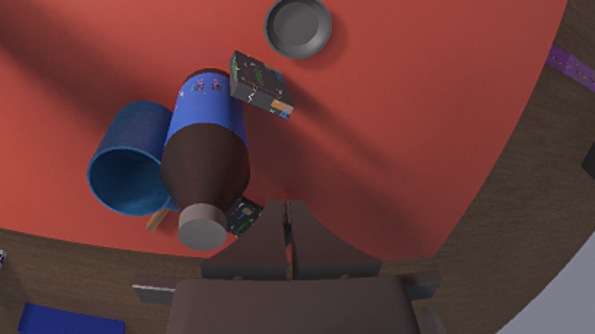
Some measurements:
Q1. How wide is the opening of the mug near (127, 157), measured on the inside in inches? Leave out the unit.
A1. 3.2

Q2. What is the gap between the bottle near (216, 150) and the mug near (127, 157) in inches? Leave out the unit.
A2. 0.4

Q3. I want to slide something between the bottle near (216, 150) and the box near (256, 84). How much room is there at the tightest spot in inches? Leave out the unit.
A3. 0.5

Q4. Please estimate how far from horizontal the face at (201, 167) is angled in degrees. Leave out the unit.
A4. 62

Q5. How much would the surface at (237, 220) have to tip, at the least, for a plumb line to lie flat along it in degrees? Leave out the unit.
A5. 90

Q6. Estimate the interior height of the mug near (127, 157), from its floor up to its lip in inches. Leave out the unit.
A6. 3.5

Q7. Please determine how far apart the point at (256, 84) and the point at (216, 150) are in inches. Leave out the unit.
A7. 3.1

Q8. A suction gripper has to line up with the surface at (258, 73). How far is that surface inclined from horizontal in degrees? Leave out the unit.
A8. 90

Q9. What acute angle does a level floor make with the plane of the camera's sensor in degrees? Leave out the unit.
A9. 39

